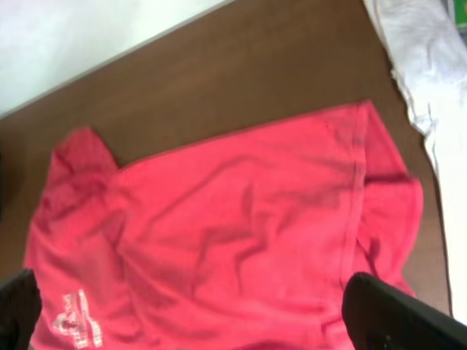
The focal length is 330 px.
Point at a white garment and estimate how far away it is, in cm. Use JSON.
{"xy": [463, 120], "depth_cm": 43.7}
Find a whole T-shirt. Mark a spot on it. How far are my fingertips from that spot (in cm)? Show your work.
Where the fingertips would meet: pixel (190, 288), depth ≈ 9.5 cm
Whole T-shirt: pixel (199, 247), depth ≈ 53.5 cm
Ahead = object depth − fingertip depth = 53.5 − 9.5 = 44.0 cm
Right of the fingertips ≈ 1.4 cm
Down from the fingertips ≈ 9.6 cm
Distance = √(ahead² + right² + down²) = √(44.0² + 1.4² + 9.6²) = 45.1 cm
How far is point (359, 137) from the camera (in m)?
0.488
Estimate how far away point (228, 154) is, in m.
0.558
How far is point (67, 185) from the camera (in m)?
0.650
